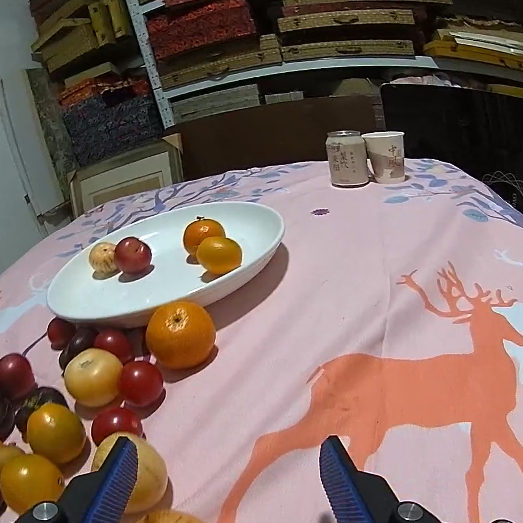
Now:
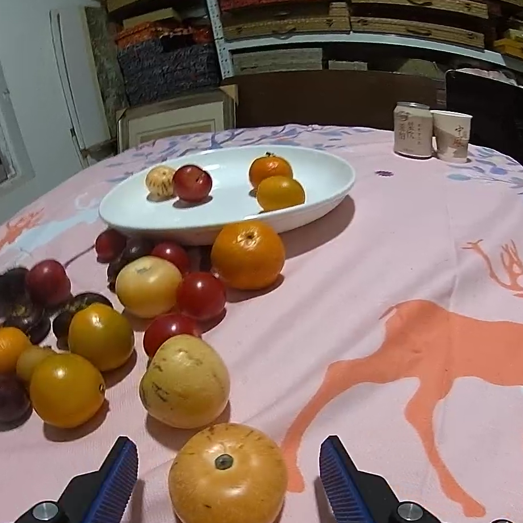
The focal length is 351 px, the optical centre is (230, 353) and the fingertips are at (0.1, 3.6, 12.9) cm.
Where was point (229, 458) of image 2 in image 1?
out of view
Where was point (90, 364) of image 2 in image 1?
[47, 461]
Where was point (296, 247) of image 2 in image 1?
[231, 314]
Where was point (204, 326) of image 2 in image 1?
[145, 412]
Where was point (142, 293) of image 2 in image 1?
[87, 386]
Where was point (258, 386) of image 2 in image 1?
[195, 466]
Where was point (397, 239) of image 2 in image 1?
[329, 287]
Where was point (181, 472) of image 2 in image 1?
out of view
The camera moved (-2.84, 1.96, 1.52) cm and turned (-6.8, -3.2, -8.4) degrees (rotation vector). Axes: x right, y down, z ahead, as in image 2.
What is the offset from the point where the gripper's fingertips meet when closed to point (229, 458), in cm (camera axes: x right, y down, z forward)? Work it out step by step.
Match in image 1: out of view, so can't triangulate
Estimated depth ≈ 11.1 cm
Right of the camera = (x − centre x) × depth ÷ focal length = (229 − 230) × 11.1 ÷ 351 = 0.0 cm
Down from the camera = (y − centre y) × depth ÷ focal length = (458 − 353) × 11.1 ÷ 351 = 3.3 cm
From the fingertips = (right, down, depth) − fingertips = (0.0, 3.3, 11.1) − (0.1, 3.6, 12.9) = (-0.1, -0.3, -1.8) cm
Between the fingers? yes
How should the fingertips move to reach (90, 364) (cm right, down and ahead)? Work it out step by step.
Match in image 1: (47, 461)
Lens distortion: too large to triangulate
Estimated depth ≈ 16.4 cm
Right of the camera ≈ -6.9 cm
Down from the camera ≈ 0.6 cm
From the fingertips = (right, down, depth) − fingertips = (-6.9, 0.6, 16.4) − (0.1, 3.6, 12.9) = (-7.0, -3.0, 3.5) cm
Between the fingers? no
